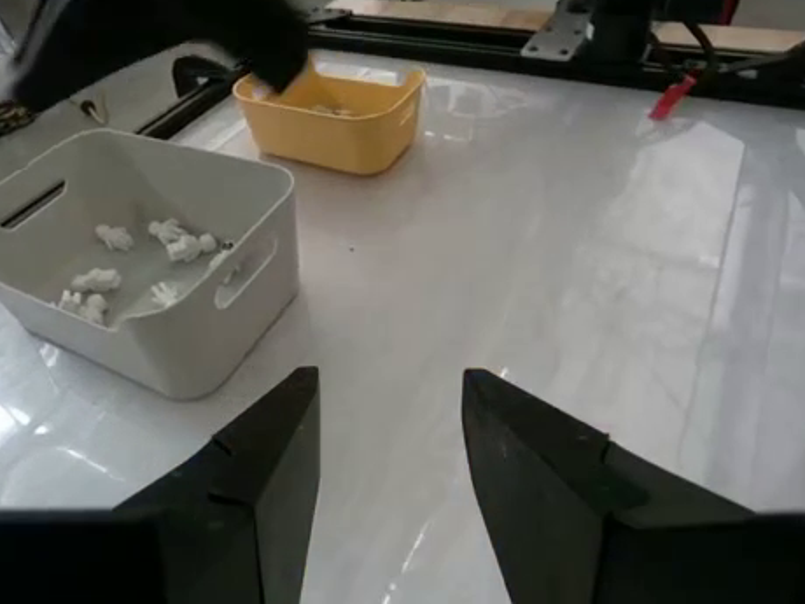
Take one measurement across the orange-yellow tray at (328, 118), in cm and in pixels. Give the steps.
True size ≈ 15.5 cm
Edge pixels: (236, 104), (417, 126)
Size in the image = √((417 - 236)² + (126 - 104)²) = 182 px
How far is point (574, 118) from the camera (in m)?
0.505
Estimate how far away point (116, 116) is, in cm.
255.0
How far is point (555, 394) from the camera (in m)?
0.308
